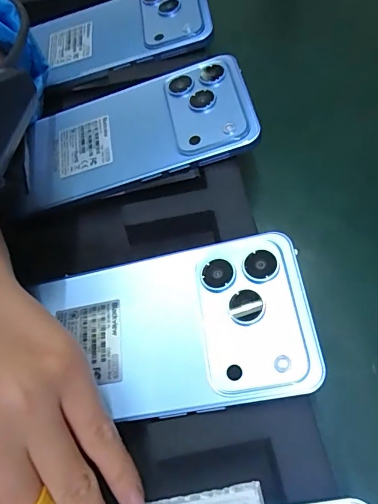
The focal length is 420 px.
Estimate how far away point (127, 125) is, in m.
0.256
